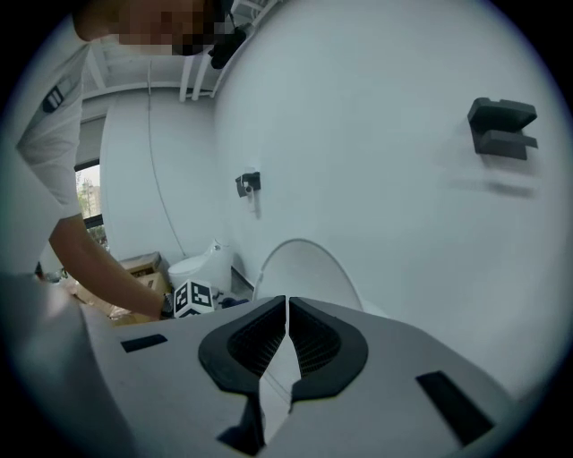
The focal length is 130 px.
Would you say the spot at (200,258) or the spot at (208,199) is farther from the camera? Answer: The spot at (208,199)
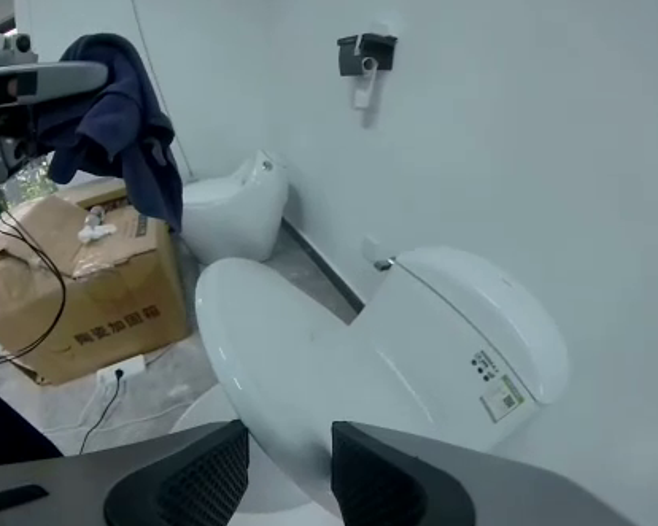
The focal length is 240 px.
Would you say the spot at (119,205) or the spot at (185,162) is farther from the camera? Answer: The spot at (185,162)
